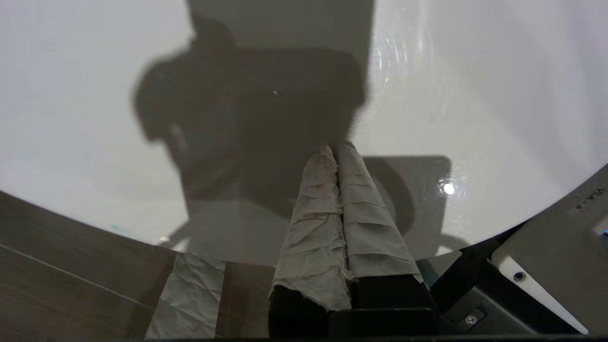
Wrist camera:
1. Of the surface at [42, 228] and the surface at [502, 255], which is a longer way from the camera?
surface at [42, 228]
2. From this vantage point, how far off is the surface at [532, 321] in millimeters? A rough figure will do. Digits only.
318
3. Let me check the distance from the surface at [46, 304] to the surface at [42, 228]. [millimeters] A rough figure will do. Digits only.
135
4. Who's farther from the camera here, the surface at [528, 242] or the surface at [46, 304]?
surface at [46, 304]
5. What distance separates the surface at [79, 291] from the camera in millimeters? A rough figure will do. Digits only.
472
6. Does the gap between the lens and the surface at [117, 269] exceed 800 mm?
no
